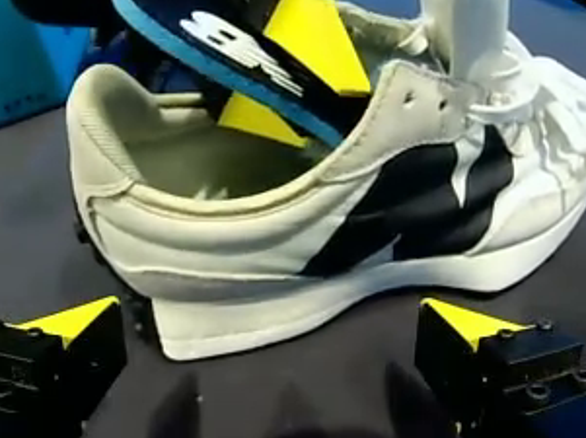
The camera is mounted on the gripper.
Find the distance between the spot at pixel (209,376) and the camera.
176 millimetres
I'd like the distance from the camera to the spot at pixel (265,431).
158 millimetres
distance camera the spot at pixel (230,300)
161 millimetres
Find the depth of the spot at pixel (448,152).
143 millimetres
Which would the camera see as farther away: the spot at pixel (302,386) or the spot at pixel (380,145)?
The spot at pixel (302,386)
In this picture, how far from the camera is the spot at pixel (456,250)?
167 millimetres
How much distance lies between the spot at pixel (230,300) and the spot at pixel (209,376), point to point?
44 millimetres
